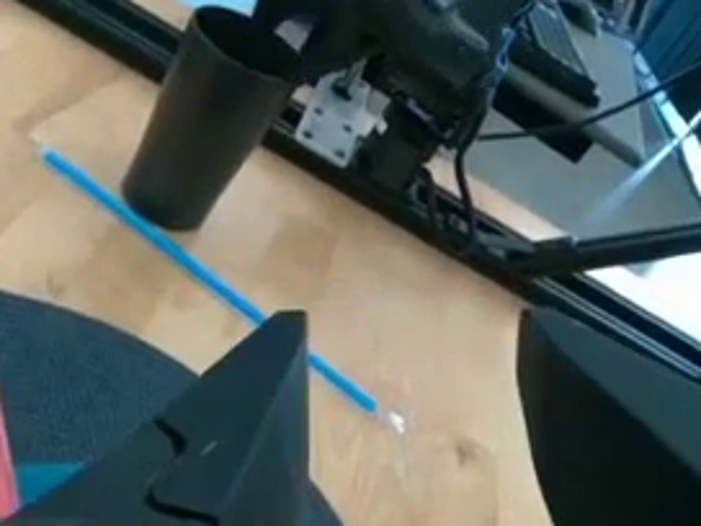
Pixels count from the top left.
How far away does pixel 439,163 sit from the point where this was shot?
31.3 inches
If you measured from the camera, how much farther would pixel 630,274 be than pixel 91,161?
11.7 inches
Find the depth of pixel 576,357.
3.5 inches
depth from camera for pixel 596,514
3.4 inches
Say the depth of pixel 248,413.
3.0 inches
